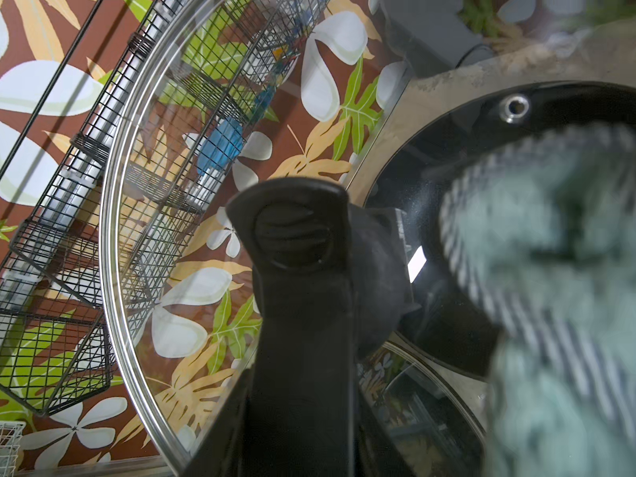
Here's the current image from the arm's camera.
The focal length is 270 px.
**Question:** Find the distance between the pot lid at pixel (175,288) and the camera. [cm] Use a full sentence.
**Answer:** Measured from the camera, the pot lid at pixel (175,288) is 45 centimeters away.

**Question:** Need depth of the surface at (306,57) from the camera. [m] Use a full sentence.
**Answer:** The surface at (306,57) appears at a camera distance of 0.46 meters.

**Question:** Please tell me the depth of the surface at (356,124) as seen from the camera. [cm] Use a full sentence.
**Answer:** The surface at (356,124) has a depth from the camera of 58 centimeters.

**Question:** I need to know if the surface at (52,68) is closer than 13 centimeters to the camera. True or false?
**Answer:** false

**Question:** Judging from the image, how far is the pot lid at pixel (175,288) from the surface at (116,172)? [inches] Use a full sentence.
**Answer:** The distance separating the pot lid at pixel (175,288) and the surface at (116,172) is roughly 13 inches.

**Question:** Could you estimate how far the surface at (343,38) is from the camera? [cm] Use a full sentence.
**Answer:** The camera sees the surface at (343,38) at a depth of 49 centimeters.

